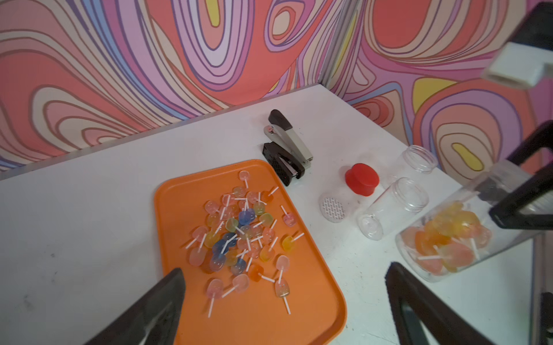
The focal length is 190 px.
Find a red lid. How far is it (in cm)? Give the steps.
Pixel: (361, 176)
Edge pixels: (351, 168), (373, 190)
Size in pixels = sqrt((373 - 351)**2 + (190 - 168)**2) = 31 px
Actual size ~ 6.5 cm
Distance from the camera = focal length * actual size / size in pixels = 190 * 6.5 / 31 = 39.8 cm
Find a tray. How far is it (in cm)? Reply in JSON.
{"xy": [250, 318], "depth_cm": 25.6}
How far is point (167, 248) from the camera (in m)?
0.287
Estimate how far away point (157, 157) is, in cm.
38.9
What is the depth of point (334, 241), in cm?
35.5
